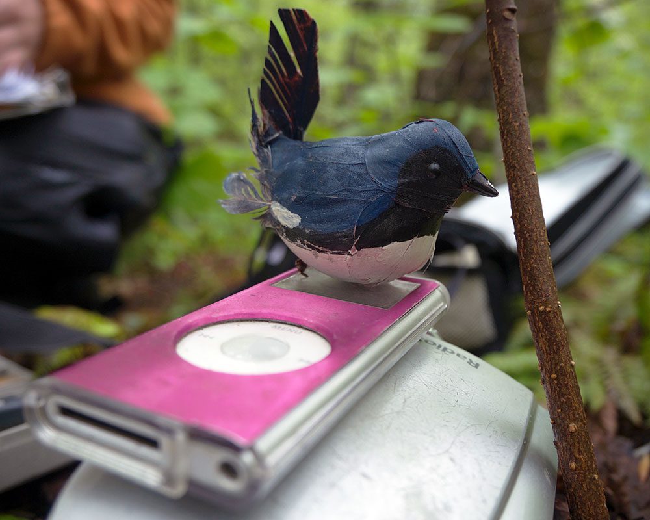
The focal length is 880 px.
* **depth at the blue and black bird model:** 27cm.
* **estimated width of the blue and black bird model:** 6cm.
